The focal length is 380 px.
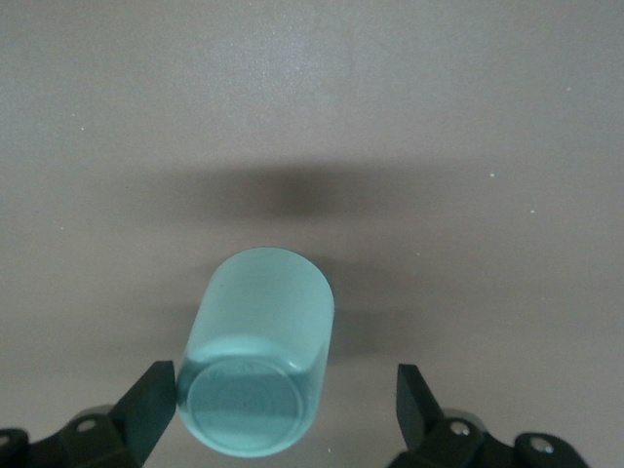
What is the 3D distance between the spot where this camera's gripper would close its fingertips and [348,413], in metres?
0.101

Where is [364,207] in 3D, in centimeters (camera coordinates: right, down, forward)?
(2.7, -1.5, 20.6)

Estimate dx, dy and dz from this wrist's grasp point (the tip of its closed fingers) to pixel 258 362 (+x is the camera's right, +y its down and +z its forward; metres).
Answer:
(-0.009, -0.015, -0.030)

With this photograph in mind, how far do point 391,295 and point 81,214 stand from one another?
18.0cm

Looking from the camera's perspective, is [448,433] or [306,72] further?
[306,72]

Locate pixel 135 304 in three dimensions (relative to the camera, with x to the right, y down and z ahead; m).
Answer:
(-0.105, 0.041, 0.221)

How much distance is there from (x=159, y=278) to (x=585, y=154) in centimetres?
24.3

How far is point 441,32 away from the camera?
0.182 metres

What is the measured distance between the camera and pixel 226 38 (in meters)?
0.183

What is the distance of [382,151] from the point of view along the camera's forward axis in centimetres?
19.8

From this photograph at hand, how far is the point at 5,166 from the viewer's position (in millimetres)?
199

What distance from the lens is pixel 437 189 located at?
20.3 centimetres

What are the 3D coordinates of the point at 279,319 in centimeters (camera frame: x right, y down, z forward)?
(-1.4, 3.4, 15.3)

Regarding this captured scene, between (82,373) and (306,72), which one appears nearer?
(306,72)

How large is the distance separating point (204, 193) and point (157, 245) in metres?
0.041

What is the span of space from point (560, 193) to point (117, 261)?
249 millimetres

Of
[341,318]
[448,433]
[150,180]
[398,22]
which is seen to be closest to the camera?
[448,433]

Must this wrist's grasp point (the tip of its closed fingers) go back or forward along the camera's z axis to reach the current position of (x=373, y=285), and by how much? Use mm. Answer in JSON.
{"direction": "forward", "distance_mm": 54}

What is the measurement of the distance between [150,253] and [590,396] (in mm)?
286

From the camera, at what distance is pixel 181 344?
22.8 cm

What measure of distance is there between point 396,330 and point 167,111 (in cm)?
17.6

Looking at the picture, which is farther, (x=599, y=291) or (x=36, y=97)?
(x=599, y=291)

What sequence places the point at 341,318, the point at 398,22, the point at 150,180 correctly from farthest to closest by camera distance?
1. the point at 341,318
2. the point at 150,180
3. the point at 398,22

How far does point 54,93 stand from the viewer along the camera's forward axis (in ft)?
0.619

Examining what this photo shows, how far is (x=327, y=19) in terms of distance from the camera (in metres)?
0.181

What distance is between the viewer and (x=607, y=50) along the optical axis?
185mm

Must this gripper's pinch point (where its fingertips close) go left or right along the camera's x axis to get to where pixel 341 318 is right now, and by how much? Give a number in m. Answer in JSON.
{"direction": "right", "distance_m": 0.027}
